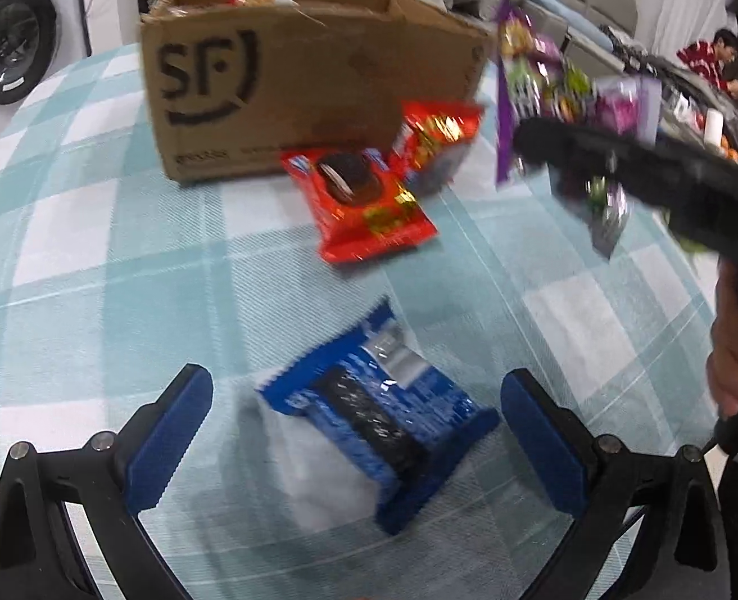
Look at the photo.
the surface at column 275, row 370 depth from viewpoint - 17 cm
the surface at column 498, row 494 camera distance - 15 cm
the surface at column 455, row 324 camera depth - 20 cm
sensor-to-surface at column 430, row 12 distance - 23 cm
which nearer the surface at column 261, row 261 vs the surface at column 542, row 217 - The surface at column 261, row 261
